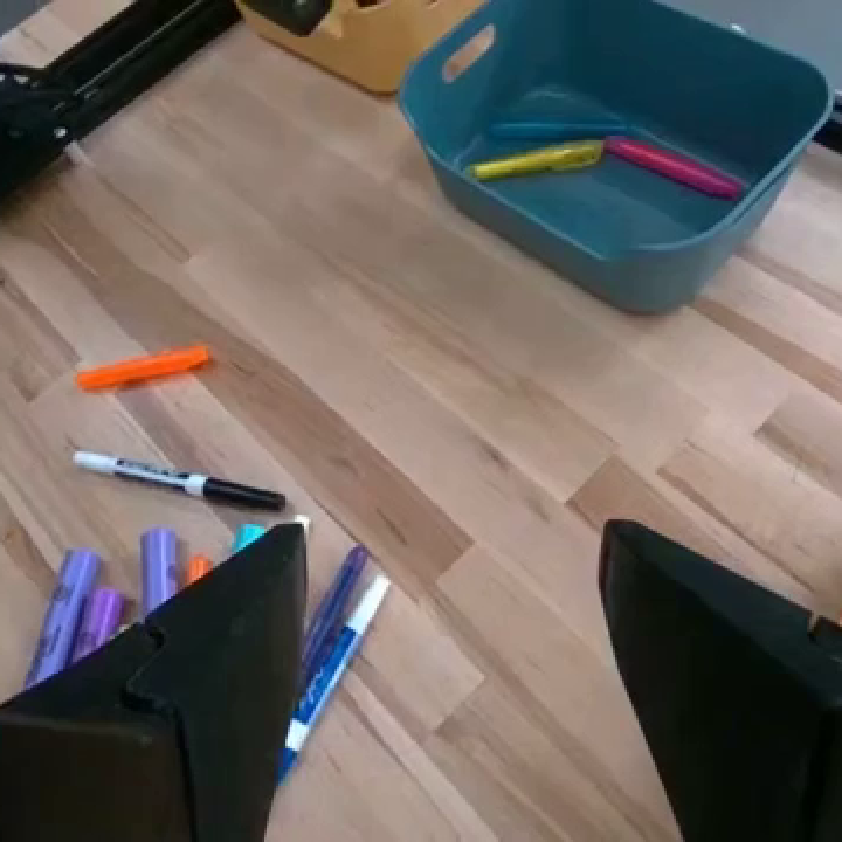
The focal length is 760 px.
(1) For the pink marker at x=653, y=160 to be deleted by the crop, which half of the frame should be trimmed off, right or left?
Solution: Right.
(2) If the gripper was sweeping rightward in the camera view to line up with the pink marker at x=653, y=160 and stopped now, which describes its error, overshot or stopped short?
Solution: Stopped short.
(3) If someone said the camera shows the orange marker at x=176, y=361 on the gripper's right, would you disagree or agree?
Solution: Disagree.
